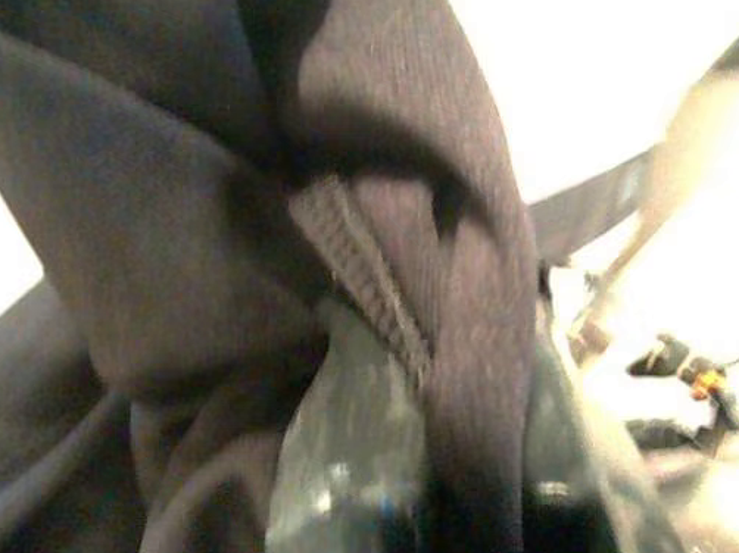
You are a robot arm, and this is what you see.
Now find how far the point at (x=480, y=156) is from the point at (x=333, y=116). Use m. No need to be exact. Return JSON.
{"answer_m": 0.02}
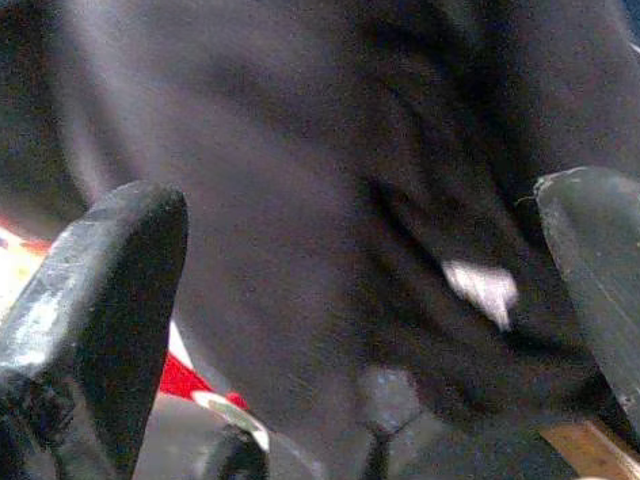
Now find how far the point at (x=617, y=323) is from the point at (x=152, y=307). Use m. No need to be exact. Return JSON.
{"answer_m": 0.07}
